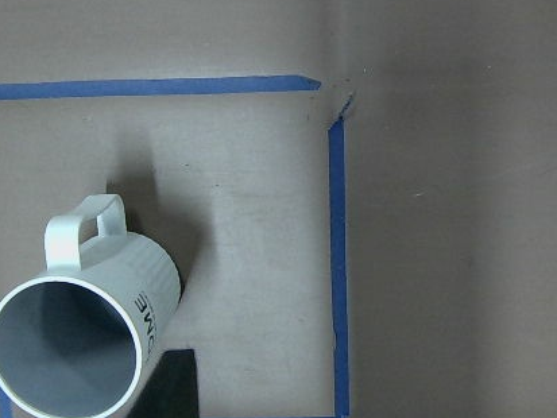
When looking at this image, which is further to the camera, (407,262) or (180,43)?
(407,262)

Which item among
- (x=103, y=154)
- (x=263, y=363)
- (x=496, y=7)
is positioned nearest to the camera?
(x=496, y=7)

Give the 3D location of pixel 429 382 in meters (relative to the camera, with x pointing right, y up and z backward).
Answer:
(0.105, -0.120, -0.435)

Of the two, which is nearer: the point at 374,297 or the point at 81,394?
the point at 81,394

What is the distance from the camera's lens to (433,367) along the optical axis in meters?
0.431

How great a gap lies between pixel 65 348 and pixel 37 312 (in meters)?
0.034

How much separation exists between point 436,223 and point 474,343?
3.53 inches

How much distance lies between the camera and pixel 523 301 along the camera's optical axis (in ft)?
1.352

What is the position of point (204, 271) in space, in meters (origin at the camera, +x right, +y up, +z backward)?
(-0.049, -0.042, -0.428)

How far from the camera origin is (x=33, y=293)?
0.365 meters

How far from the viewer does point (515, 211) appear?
1.298 feet

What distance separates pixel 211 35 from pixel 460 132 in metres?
0.167

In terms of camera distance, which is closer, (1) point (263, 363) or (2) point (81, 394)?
(2) point (81, 394)

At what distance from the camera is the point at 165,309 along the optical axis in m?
0.391

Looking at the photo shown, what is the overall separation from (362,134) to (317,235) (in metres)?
0.073

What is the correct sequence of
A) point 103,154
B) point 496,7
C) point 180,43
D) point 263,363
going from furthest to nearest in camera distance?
point 263,363
point 103,154
point 180,43
point 496,7

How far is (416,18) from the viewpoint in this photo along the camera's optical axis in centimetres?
36.8

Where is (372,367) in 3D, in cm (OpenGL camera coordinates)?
(6.5, -10.9, -43.5)

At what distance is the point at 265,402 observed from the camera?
1.477 feet

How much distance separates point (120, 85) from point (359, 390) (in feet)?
0.853

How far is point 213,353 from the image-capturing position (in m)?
0.444

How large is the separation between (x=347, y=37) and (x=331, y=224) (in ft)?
0.397

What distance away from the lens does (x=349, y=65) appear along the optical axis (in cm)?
38.0
